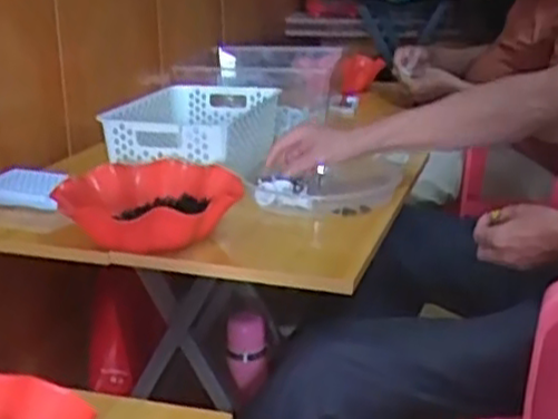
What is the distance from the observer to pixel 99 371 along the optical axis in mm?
1539

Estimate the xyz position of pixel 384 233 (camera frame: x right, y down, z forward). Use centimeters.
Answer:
(15.4, 3.5, 114.1)

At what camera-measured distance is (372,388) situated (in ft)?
2.96

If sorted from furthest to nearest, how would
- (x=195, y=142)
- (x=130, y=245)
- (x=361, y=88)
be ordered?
(x=361, y=88) > (x=195, y=142) > (x=130, y=245)

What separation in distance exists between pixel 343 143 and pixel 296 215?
0.540ft

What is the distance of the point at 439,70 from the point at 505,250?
758 millimetres

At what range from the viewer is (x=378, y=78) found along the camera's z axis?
1.81m

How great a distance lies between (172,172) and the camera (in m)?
1.04

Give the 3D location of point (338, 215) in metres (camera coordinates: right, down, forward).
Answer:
(0.079, 0.008, 1.046)

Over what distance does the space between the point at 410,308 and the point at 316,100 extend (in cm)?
46.5

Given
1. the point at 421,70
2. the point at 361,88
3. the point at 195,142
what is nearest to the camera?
the point at 195,142

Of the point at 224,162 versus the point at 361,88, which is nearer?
the point at 224,162

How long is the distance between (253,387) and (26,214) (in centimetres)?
44.1

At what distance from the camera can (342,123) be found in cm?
169.2

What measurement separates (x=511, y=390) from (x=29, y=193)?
69.0 cm

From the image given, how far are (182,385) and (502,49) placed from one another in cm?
90.5

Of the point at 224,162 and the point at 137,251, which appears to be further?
the point at 224,162

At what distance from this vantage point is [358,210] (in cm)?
104.7

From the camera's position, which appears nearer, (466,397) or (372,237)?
(466,397)

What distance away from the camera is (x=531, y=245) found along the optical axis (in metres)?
0.92

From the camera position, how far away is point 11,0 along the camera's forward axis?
1.24 m

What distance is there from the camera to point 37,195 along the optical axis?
3.576 feet

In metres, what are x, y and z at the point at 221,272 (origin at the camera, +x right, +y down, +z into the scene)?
(-0.066, 0.072, 0.894)
